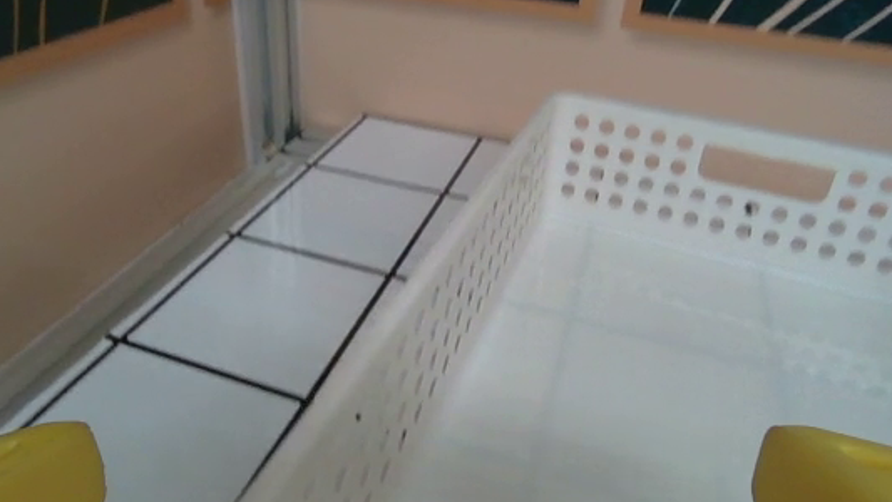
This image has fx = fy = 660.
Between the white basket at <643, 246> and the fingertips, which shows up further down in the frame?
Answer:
the fingertips
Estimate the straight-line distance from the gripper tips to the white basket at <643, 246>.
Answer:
33.0 centimeters
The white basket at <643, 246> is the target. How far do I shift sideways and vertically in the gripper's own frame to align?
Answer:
13.2 centimeters right, 12.0 centimeters down
